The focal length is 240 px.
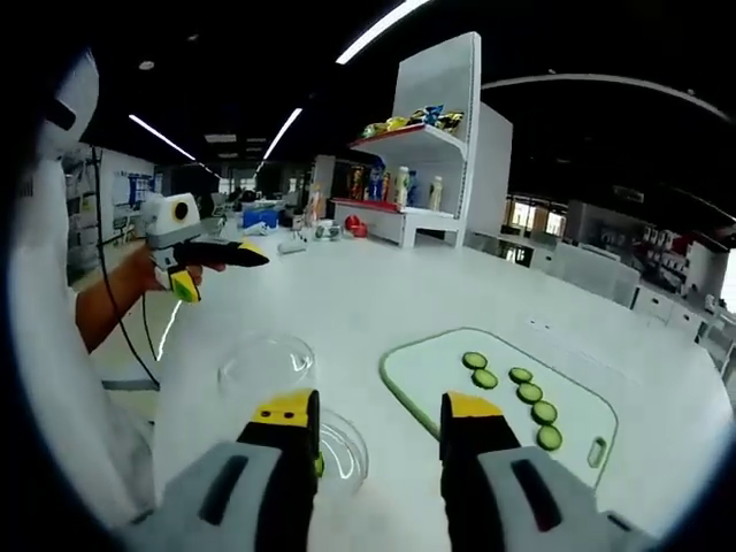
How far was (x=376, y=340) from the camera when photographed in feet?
1.060

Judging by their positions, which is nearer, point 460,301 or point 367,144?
point 460,301

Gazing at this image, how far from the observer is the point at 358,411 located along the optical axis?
0.201 m

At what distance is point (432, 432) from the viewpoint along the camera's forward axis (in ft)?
0.592

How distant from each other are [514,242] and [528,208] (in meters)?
4.364

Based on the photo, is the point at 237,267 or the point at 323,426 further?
the point at 237,267

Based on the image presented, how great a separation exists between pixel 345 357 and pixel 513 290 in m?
0.529

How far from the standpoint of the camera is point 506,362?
0.281 metres

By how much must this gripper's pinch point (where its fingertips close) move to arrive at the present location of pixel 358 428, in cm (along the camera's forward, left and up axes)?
(5.3, 3.3, -7.7)

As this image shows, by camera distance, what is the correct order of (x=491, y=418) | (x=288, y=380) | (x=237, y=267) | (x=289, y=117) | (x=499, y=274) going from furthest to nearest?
(x=289, y=117) → (x=499, y=274) → (x=237, y=267) → (x=288, y=380) → (x=491, y=418)

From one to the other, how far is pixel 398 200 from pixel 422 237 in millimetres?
389

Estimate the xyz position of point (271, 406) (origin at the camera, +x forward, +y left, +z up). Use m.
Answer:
(0.078, 0.043, -0.050)

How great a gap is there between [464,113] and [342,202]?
2.763ft

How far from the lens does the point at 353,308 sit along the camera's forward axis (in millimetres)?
408

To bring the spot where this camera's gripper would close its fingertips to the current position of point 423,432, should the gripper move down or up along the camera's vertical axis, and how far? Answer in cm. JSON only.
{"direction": "down", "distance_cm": 8.4}

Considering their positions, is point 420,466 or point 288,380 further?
point 288,380

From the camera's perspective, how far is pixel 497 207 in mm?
2984

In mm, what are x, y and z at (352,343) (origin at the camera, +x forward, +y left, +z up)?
(310, 40, -88)

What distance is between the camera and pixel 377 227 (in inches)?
43.32

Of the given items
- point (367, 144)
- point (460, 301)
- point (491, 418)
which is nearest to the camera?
point (491, 418)

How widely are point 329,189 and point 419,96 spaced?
6.171m

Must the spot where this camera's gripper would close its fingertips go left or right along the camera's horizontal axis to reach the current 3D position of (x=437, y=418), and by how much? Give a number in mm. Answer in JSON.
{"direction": "right", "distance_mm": 39}

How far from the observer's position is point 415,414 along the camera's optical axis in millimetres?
202

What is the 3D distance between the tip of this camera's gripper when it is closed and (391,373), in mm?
136

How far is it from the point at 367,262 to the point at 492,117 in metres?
3.197

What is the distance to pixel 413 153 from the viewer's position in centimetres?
121.2

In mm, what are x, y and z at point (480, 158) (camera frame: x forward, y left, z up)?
(2570, -1197, 1466)
